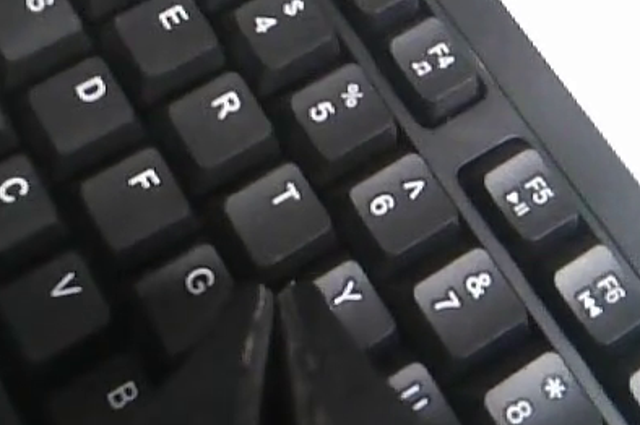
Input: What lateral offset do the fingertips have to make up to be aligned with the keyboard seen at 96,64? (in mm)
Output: left: 30 mm
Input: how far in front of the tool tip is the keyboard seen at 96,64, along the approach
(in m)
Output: 0.034 m
